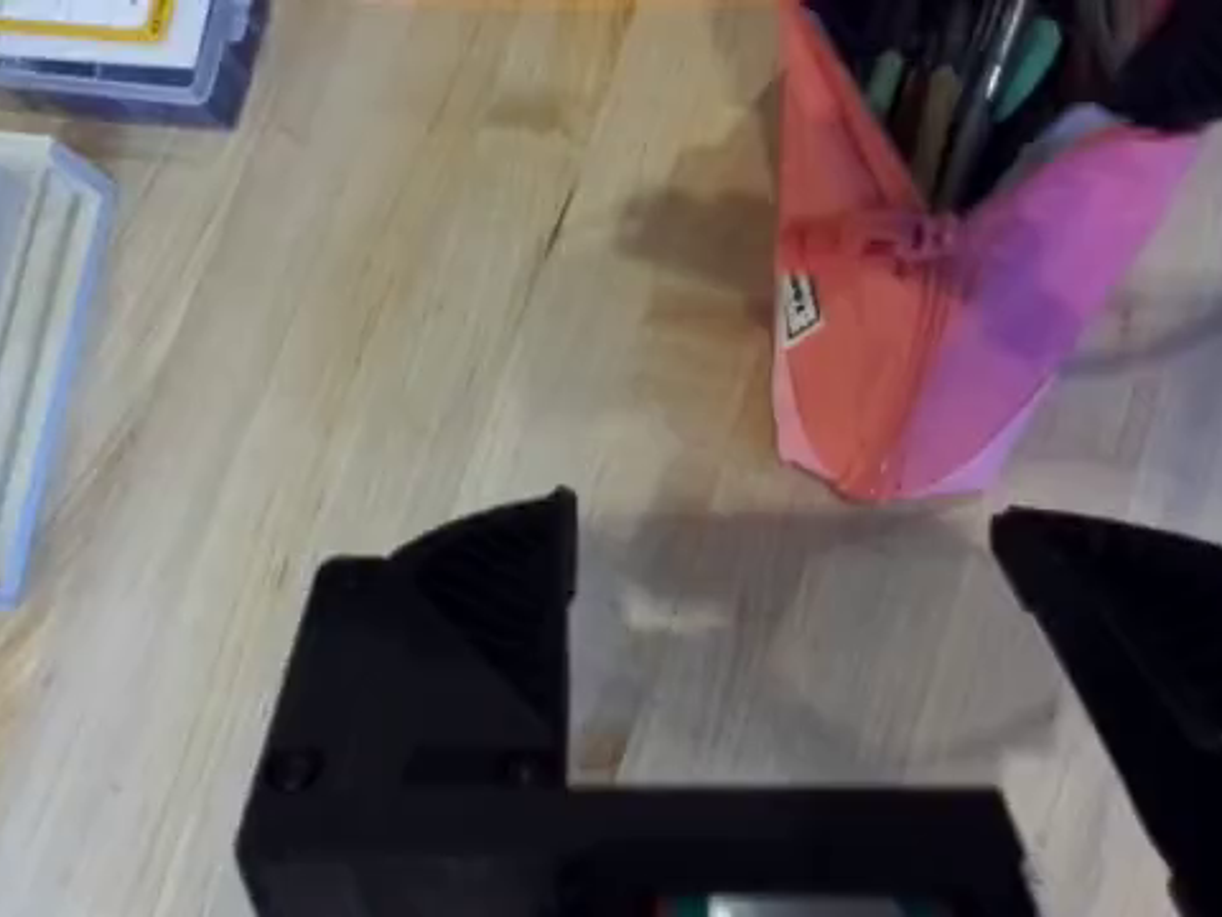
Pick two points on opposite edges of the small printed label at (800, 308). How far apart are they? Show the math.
Real size ≈ 2.0 cm
Edge pixels: (797, 273), (804, 336)
Size in pixels = sqrt((804 - 797)^2 + (336 - 273)^2) = 63 px
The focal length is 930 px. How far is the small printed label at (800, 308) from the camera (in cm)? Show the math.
Depth = focal length * real size / size in pixels = 930 * 2.0 / 63 = 29.5 cm
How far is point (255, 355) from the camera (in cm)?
37.5
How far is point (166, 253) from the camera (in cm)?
38.9
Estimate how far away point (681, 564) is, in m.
0.336
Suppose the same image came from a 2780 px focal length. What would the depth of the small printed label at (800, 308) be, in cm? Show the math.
Depth = focal length * real size / size in pixels = 2780 * 2.0 / 63 = 88.3 cm
